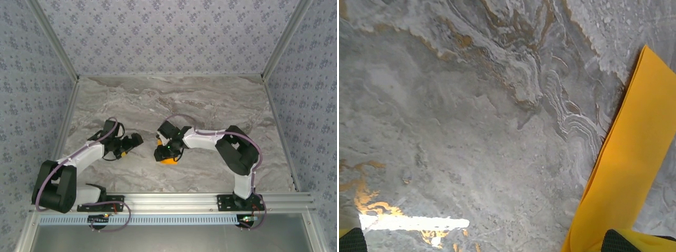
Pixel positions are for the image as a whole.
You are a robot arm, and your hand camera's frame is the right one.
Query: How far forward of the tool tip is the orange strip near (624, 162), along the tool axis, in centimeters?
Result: about 10.8 cm
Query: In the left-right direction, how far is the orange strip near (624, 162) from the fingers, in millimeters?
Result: right 116 mm
